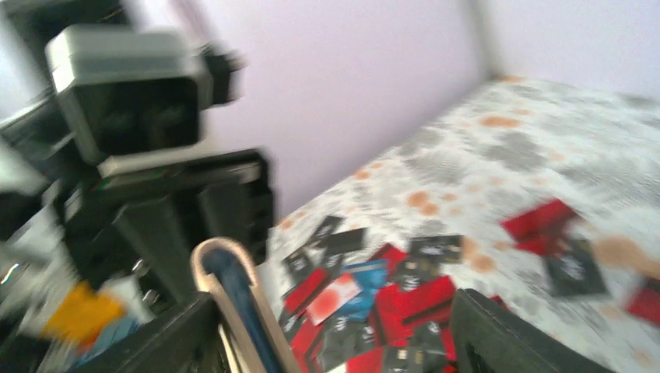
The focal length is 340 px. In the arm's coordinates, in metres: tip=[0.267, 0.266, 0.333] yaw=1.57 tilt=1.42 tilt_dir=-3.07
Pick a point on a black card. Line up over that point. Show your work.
Black card: at (571, 267)
Where the gripper would land: below the picture
Gap right in the picture ≈ 0.147 m
Gap up in the picture ≈ 0.216 m
Picture right, in the arm's axes = (cos(yaw), sin(yaw)) = (cos(1.57), sin(1.57)) = (0.001, 1.000)
Picture up, in the arm's axes = (-sin(yaw), cos(yaw)) = (-1.000, 0.001)
Move = gap right × picture right + gap up × picture up = 0.147 × (0.001, 1.000) + 0.216 × (-1.000, 0.001) = (-0.216, 0.147) m
Goal = tip + move = (0.267, 0.266) + (-0.216, 0.147) = (0.051, 0.413) m
Length of the move = √((-0.216)² + 0.147²) = 0.261 m
Lined up to begin with (within 0.02 m)? 0.261 ≥ 0.02, so no
